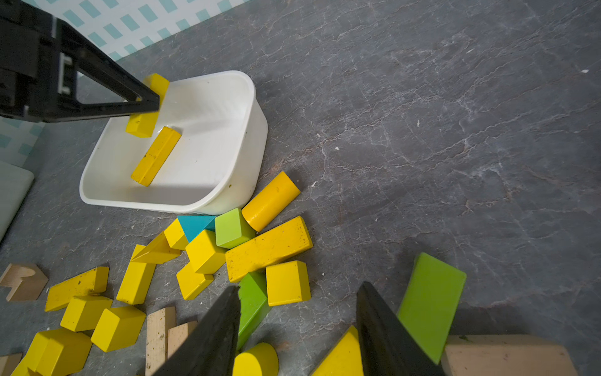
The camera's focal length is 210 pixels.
how much to move the arm left or right and up or down so it lines up with the yellow cube at [84, 310]
9.7 inches left; 5.7 inches down
Is the green block at [433, 294] on the left or right of the gripper as seen in the photo?
Right
fingertips to the yellow cube at [84, 310], forward component along the gripper's axis only?
3.6 inches
how far in front of the tool tip is the square yellow block at [289, 290], along the approach
2.2 inches
Distance the end effector must still advance to draw even with the green block at [433, 294]?
1.4 inches
